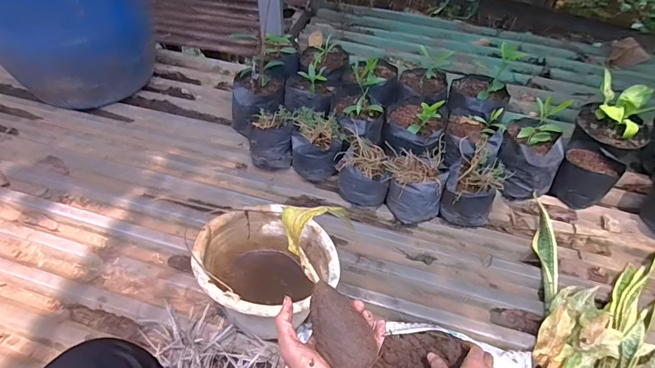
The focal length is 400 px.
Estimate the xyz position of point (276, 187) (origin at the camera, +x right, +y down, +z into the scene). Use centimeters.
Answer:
(-13.0, 0.8, 103.5)

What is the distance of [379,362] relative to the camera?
64.8cm

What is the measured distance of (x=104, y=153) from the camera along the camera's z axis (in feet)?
3.58

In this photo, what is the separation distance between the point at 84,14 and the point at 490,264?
1172 mm

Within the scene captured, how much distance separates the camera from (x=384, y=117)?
3.420 feet

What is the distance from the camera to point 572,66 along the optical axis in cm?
146.2

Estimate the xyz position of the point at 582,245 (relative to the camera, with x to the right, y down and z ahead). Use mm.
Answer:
(602, 145, 951)

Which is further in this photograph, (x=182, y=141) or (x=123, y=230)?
(x=182, y=141)

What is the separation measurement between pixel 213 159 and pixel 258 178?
0.480 feet

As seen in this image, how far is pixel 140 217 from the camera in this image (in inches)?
37.84

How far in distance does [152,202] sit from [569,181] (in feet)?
3.42

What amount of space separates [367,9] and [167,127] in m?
0.99

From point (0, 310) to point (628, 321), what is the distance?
1.22 meters

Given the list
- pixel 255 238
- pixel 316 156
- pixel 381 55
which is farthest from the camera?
pixel 381 55

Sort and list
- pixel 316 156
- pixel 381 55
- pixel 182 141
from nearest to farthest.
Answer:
pixel 316 156
pixel 182 141
pixel 381 55

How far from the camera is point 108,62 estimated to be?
3.689 ft

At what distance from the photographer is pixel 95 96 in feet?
3.84

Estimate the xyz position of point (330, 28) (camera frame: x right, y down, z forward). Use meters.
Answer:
(0.013, -0.597, 1.544)

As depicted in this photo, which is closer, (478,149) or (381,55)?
(478,149)

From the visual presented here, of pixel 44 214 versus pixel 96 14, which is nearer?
pixel 44 214

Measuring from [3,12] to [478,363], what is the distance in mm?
1339

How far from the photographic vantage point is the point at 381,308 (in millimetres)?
809

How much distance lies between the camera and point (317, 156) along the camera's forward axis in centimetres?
99.0
